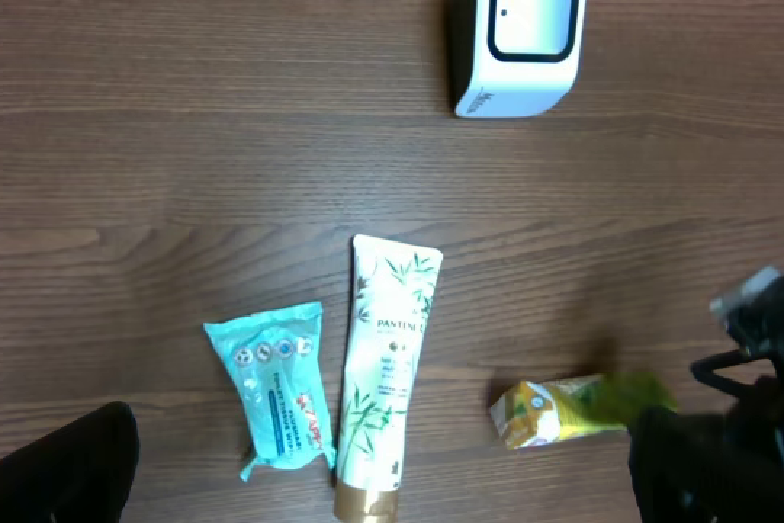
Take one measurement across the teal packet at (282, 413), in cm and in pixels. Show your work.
True span ≈ 11.6 cm
Opposite edges: (262, 312), (293, 469)
Span in the image = √((293 - 262)² + (469 - 312)²) = 160 px
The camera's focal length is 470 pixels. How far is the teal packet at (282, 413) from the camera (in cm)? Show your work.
Depth = focal length × true span / span in the image = 470 × 11.6 / 160 = 34.1 cm
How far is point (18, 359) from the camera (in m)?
0.33
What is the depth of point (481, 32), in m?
0.34
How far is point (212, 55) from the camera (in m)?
0.37
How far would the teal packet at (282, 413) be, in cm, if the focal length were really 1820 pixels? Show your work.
Depth = focal length × true span / span in the image = 1820 × 11.6 / 160 = 131.9 cm
